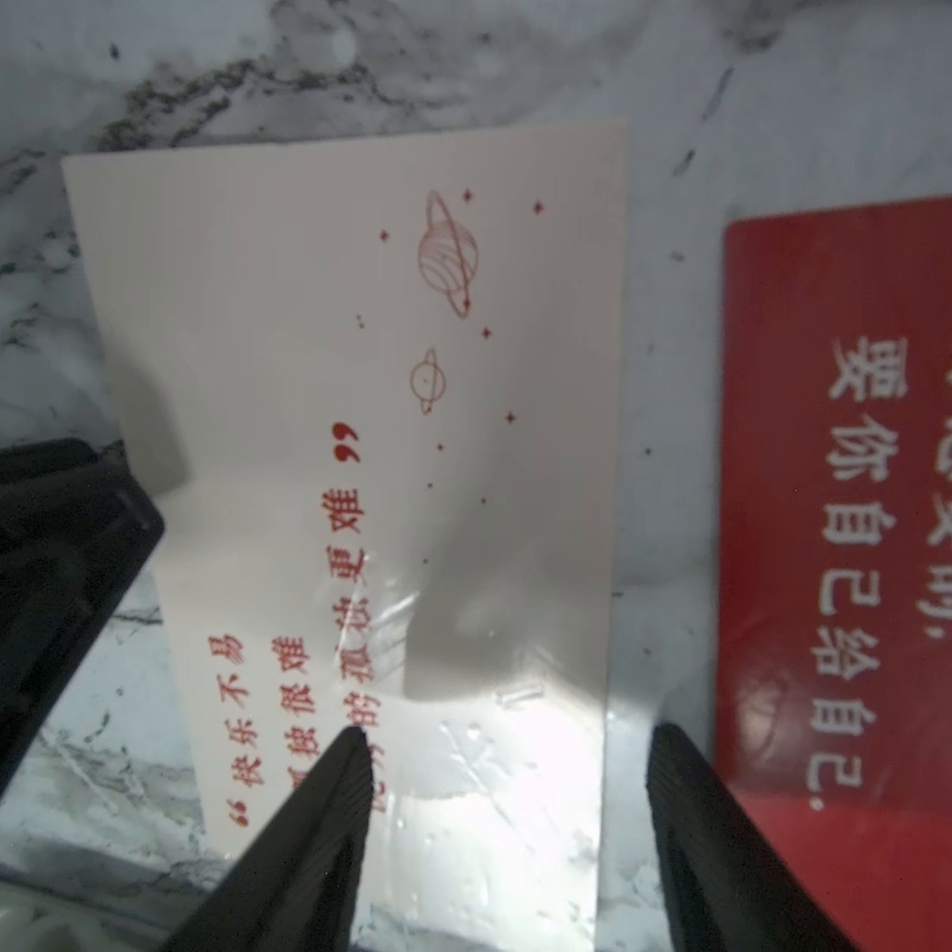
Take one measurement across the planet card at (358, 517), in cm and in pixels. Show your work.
Actual size ≈ 14.9 cm
Edges: (343, 140), (374, 907)
Size in the image = √((374 − 343)² + (907 − 140)²) = 768 px
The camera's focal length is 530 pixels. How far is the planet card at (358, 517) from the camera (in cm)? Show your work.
Distance = focal length × actual size / size in the image = 530 × 14.9 / 768 = 10.3 cm
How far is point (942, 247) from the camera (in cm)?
7.0
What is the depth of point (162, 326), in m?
0.100
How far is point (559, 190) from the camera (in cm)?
7.9
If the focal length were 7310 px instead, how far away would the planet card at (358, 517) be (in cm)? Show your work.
Distance = focal length × actual size / size in the image = 7310 × 14.9 / 768 = 141.8 cm
